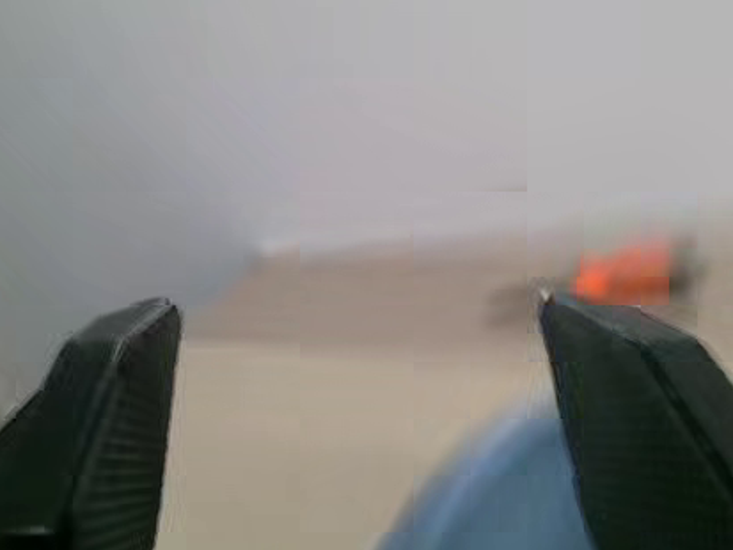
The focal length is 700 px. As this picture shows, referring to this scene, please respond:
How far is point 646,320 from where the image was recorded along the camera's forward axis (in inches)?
3.36

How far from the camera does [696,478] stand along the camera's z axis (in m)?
0.067

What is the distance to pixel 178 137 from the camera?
83.1 cm

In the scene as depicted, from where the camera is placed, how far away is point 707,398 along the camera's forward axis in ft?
0.234

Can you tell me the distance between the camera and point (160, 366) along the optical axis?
0.083m

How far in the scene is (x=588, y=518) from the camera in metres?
0.092

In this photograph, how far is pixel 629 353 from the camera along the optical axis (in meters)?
0.079

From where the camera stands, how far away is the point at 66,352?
0.235 ft
